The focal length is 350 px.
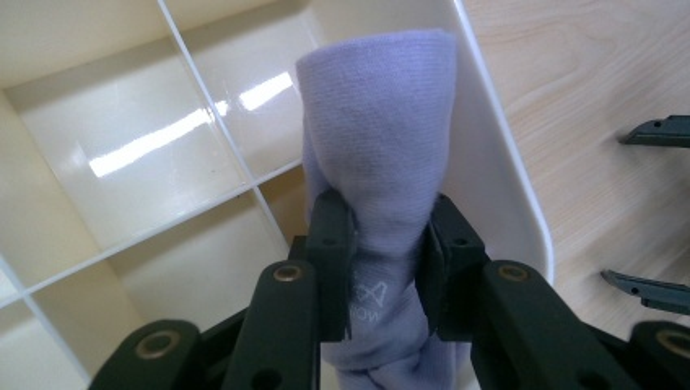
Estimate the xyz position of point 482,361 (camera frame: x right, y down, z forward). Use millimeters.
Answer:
(28, 35, 73)

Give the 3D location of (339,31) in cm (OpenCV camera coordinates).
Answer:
(-0.2, -6.4, 13.7)

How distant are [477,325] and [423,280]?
18mm

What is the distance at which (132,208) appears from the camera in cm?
12.8

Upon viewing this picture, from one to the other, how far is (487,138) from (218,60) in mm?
104

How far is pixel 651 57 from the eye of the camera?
0.214 m

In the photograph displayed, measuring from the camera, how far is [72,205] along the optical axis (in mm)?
122

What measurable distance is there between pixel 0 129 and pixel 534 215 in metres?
0.154

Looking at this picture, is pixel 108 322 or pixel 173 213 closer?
pixel 108 322

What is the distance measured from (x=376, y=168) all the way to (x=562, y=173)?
16.0 centimetres

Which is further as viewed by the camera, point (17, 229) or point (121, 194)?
point (121, 194)

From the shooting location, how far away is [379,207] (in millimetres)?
85

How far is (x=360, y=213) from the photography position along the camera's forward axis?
0.286 ft

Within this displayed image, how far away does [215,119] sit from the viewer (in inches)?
5.23

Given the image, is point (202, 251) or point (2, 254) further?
point (202, 251)

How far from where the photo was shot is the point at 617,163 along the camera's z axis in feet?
0.679

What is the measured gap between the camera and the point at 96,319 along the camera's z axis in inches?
3.98
